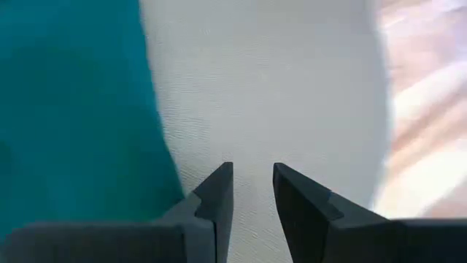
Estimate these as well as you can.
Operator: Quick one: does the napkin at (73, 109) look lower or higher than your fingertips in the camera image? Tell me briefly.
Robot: The napkin at (73, 109) is higher in the camera image.
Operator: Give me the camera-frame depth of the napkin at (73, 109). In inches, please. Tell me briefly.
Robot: Roughly 4.9 in.
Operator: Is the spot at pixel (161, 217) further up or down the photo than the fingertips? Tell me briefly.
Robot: In the photo, the spot at pixel (161, 217) appears further down.
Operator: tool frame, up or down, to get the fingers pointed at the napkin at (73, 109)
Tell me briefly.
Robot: You'd move up.
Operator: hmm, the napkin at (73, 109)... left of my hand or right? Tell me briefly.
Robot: Left!
